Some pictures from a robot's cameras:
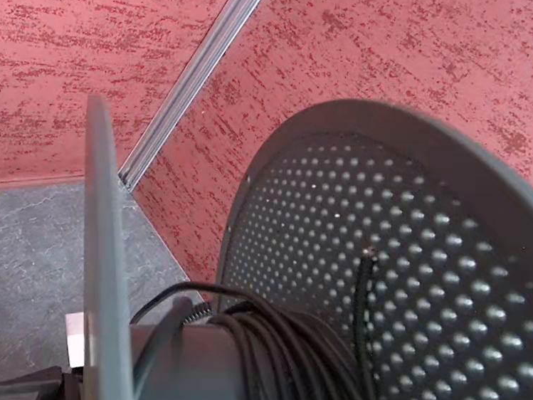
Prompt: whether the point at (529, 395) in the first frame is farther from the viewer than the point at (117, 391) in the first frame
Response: Yes

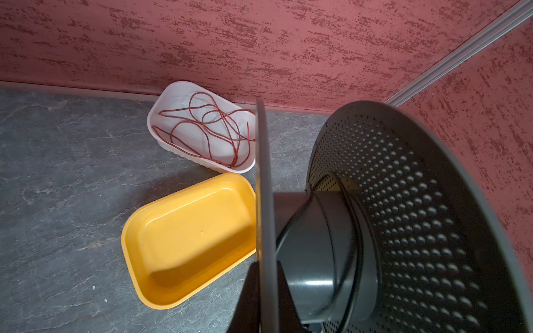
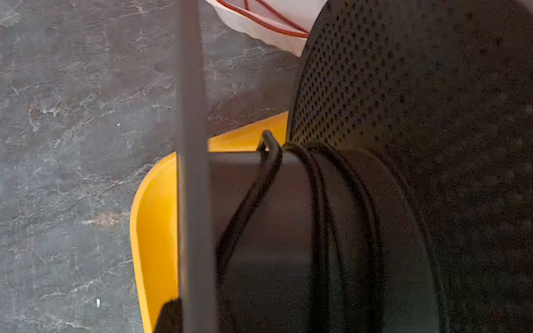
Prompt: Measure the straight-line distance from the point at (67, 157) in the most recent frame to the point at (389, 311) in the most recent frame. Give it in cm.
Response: 35.8 centimeters

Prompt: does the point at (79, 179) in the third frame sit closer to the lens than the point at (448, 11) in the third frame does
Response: No

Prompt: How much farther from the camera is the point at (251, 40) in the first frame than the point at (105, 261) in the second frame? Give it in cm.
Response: 52.8 centimeters

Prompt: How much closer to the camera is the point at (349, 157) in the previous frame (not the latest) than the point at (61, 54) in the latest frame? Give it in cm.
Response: 28.4 centimeters

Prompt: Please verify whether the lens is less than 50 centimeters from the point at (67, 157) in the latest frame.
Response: Yes

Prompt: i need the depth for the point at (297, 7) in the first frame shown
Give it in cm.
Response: 82.2 centimeters

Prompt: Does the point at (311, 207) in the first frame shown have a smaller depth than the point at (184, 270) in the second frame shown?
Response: Yes

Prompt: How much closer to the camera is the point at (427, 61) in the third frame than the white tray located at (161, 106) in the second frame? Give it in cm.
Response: 30.5 centimeters

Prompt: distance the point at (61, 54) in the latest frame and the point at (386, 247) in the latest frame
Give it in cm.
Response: 41.1 centimeters

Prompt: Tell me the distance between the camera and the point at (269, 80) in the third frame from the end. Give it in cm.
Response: 85.3 centimeters

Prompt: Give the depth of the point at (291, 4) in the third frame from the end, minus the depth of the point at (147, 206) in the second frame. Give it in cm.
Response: 49.3 centimeters

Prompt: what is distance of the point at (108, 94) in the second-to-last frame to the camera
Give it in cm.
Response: 43.5 centimeters

